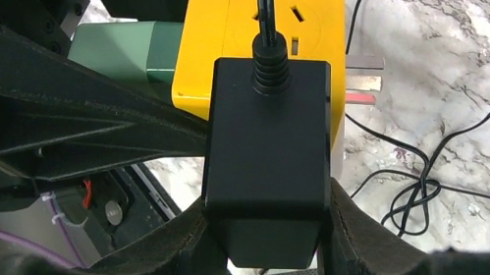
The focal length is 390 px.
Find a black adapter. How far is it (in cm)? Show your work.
Pixel: (266, 185)
Edges: (205, 161), (329, 165)
Size in pixels = sqrt((329 - 205)**2 + (165 - 161)**2) = 124 px
Physical size ~ 2.9 cm
Depth = focal length * physical size / size in pixels = 390 * 2.9 / 124 = 9.1 cm
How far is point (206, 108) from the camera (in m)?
0.13
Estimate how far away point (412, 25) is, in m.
0.27
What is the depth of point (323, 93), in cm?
9.9
